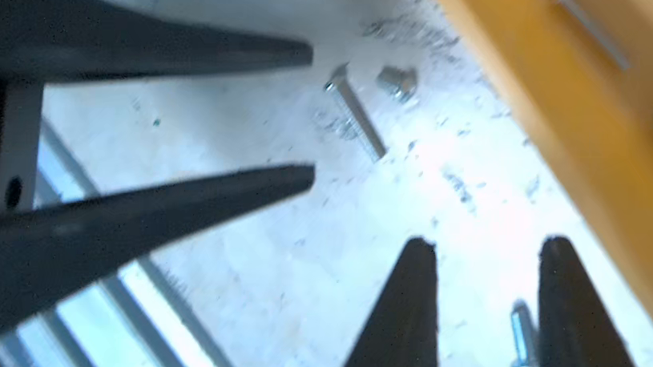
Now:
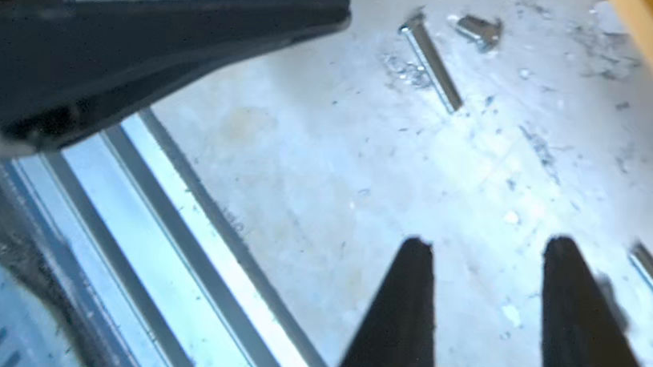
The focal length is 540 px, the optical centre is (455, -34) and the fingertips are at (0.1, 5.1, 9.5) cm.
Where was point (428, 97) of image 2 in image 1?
[354, 148]
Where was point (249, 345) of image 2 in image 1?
out of view
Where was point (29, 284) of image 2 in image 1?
out of view
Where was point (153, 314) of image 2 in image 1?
out of view
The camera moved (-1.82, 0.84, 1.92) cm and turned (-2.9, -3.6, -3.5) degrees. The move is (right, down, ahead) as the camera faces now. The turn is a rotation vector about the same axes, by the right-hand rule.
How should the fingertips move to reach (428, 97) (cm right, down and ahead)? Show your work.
In image 1: (354, 148)
Lens distortion: small
Without the rotation = (354, 148) rotated by (2.9, 3.6, 3.5) degrees = (380, 111)
Parallax in x = 380 − 428 = -48 px
Pixels from centre = 380 − 455 = -75 px
Depth = (focal length × move right − pixels from centre × move ahead) ÷ parallax = (540 × (-1.82) − (-75) × 1.92) ÷ (-48) = (-982.8 − (-144)) ÷ (-48) = -838.8 ÷ (-48) = 17.5 cm
Right of the camera ≈ -0.9 cm
Down from the camera ≈ 4.0 cm
Offset = (right, down, depth) − fingertips = (-0.9, 4.0, 17.5) − (0.1, 5.1, 9.5) = (-1.0, -1.1, 8.0) cm
Would closing now pinch that exact spot? no
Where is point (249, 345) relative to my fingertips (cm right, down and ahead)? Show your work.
In image 1: out of view, so can't triangulate
Depth by eye ≈ 19.7 cm
Right of the camera ≈ -7.6 cm
Down from the camera ≈ 12.9 cm
Offset = (right, down, depth) − fingertips = (-7.6, 12.9, 19.7) − (0.1, 5.1, 9.5) = (-7.7, 7.8, 10.2) cm
Would closing now pinch that exact spot? no
